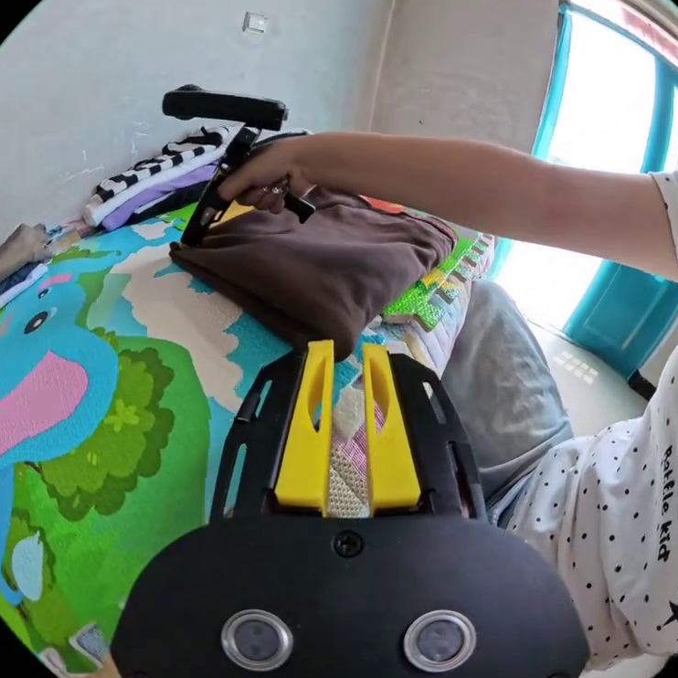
camera-to-point (504,458) distance: 17.3 inches.
camera-to-point (177,397) distance: 8.6 inches.
camera-to-point (510,476) distance: 16.2 inches.
